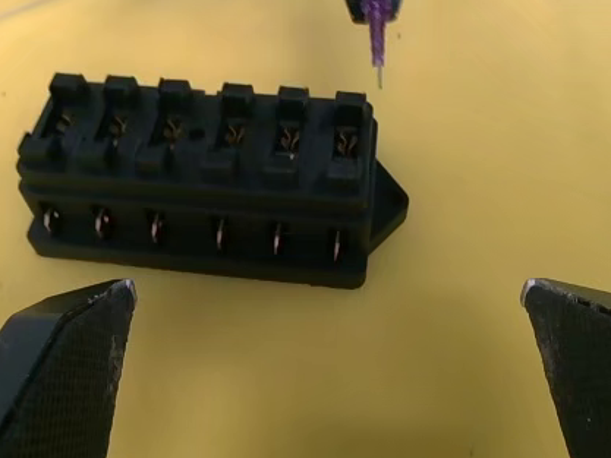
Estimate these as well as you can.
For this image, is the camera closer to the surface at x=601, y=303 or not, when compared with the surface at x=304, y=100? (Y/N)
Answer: Y.
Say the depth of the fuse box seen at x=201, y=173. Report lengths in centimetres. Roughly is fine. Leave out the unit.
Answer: 14
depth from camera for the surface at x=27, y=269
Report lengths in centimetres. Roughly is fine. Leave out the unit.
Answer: 16
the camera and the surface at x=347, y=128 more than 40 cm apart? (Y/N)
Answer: N.
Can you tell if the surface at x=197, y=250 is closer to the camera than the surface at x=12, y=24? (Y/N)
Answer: Y.
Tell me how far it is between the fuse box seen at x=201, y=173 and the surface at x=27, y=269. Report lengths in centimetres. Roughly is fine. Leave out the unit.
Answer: 6
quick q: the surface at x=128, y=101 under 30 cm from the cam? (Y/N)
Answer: Y.
